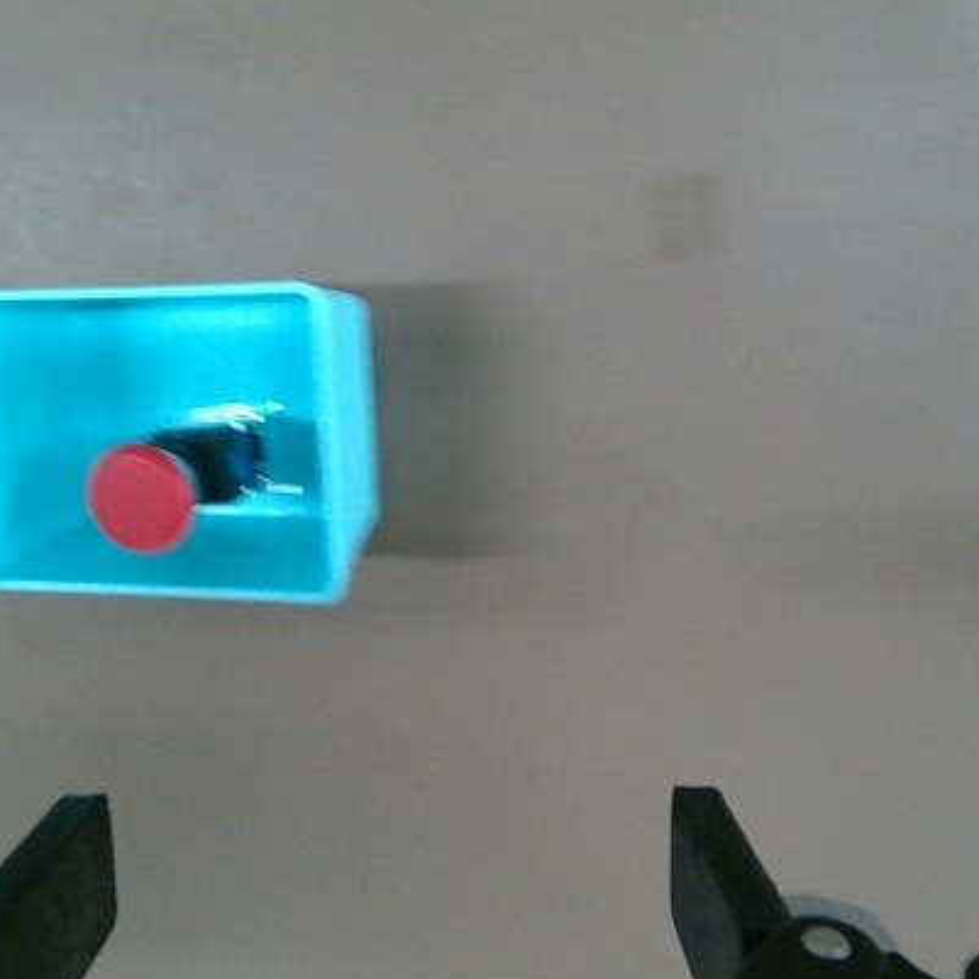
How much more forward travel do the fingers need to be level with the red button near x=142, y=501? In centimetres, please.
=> 15.6 centimetres
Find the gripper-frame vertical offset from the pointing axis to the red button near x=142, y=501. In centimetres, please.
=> 3.3 centimetres up
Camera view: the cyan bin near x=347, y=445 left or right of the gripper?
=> left
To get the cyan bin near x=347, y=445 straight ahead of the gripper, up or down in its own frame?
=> up
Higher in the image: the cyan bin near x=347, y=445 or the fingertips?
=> the cyan bin near x=347, y=445
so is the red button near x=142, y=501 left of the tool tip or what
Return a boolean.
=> true
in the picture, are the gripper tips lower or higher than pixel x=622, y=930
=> higher
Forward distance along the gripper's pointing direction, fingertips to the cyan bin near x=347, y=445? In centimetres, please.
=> 17.5 centimetres
